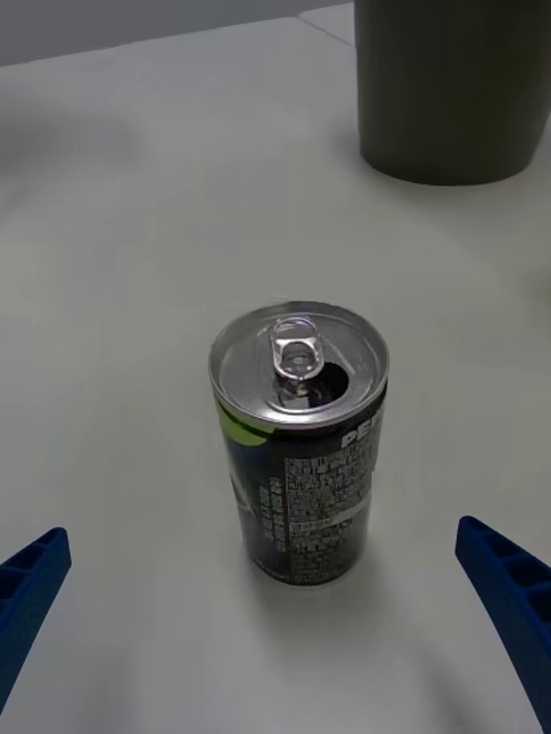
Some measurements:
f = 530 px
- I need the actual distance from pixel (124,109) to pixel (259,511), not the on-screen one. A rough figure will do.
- approx 58 cm
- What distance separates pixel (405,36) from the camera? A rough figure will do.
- Close to 38 cm.
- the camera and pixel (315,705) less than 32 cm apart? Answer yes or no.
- Yes.
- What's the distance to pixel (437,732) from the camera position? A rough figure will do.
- I'd say 16 cm.
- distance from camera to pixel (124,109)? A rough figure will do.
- About 61 cm.
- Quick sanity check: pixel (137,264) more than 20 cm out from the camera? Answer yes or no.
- Yes.
